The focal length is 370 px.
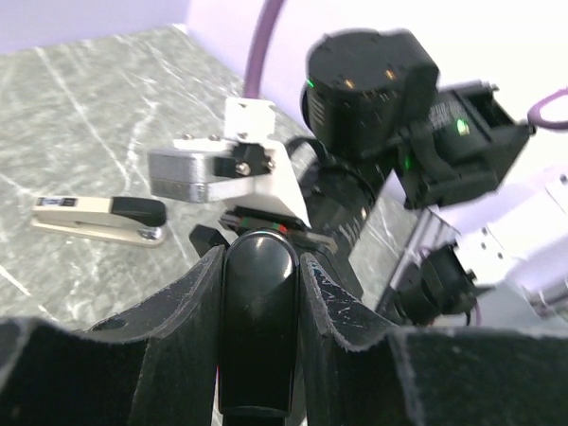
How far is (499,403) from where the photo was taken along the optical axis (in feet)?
0.10

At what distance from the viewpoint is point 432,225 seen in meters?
0.78

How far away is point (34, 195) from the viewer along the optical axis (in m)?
0.45

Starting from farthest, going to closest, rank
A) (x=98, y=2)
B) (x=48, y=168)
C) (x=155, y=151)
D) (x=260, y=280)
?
1. (x=98, y=2)
2. (x=48, y=168)
3. (x=155, y=151)
4. (x=260, y=280)

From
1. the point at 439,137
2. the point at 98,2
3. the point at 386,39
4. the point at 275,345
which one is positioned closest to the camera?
the point at 275,345

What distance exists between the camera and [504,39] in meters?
0.59

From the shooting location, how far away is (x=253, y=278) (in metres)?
0.11

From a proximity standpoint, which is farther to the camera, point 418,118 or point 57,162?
point 57,162

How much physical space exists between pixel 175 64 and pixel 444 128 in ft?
2.13

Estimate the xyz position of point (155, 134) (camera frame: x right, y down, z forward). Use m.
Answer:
(-0.211, -0.128, 0.606)

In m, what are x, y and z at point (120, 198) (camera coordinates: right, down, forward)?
(-0.195, -0.017, 0.439)

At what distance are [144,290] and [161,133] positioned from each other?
0.940 feet

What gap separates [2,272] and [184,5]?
706mm

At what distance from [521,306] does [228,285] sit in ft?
2.67

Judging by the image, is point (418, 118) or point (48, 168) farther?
point (48, 168)

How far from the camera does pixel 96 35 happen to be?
698 millimetres

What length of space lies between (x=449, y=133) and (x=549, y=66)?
1.570 ft

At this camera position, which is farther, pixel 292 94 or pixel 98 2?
pixel 292 94

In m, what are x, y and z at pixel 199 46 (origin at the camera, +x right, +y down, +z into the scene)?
(-0.194, -0.379, 0.840)

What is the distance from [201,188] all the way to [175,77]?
0.65 meters

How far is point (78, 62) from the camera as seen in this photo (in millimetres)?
636

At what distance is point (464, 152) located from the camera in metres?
0.24

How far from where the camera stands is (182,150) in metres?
0.17
